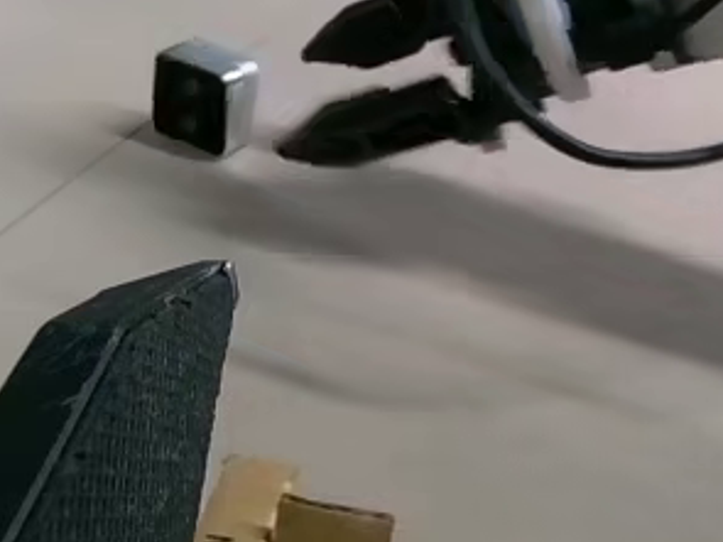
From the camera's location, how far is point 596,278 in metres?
0.366

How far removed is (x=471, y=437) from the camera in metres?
0.293

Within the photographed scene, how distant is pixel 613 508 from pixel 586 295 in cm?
10.4

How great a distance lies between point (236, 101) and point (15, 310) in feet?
0.437

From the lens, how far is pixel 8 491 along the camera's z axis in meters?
0.065

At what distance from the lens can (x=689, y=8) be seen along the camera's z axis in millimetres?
322

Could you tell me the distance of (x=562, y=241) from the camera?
0.385 m

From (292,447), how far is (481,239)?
134mm

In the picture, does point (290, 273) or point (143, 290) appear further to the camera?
point (290, 273)

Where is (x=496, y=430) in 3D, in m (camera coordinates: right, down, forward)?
(0.042, 0.049, 0.296)

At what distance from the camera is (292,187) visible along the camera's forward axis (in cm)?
40.5

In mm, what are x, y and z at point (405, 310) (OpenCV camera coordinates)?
(16, 14, 342)

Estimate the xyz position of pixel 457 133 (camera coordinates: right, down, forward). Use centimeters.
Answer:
(3.6, -5.2, 35.9)

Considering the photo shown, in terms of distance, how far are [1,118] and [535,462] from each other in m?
0.284

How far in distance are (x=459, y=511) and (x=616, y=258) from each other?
151 mm

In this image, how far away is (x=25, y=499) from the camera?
0.211 feet

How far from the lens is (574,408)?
1.008 feet

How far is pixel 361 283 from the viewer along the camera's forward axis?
0.354m

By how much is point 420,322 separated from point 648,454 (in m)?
0.090
